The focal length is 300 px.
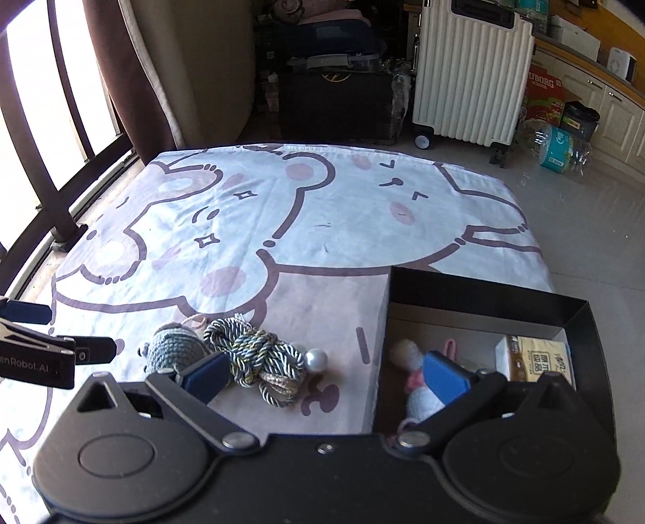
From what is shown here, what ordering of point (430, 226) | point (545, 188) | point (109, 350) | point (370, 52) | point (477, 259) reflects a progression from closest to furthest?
point (109, 350)
point (477, 259)
point (430, 226)
point (370, 52)
point (545, 188)

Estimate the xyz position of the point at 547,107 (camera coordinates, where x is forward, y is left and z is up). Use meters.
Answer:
(0.837, -0.892, 0.709)

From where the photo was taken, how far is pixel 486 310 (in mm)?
236

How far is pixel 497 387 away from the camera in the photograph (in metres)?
0.075

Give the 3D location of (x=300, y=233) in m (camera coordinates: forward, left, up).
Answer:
(0.349, 0.034, 0.055)

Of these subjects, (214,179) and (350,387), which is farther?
(214,179)

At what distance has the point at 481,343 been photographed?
24.9 centimetres

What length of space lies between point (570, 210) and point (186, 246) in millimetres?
1010

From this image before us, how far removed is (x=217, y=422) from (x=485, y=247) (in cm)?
36.0

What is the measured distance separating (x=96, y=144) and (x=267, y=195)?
1.680ft

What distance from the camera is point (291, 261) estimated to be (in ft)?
1.049

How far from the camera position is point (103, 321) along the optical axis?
0.271 meters

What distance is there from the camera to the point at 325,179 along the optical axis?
0.430 metres

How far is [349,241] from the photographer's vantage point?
33.9cm

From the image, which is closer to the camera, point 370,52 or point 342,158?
point 342,158

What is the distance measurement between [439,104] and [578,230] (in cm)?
56.3

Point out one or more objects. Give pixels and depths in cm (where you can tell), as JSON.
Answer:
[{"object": "knitted doll", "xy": [419, 387]}, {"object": "paper packet", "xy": [536, 358], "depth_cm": 20.9}]

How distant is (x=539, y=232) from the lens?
62.6 centimetres
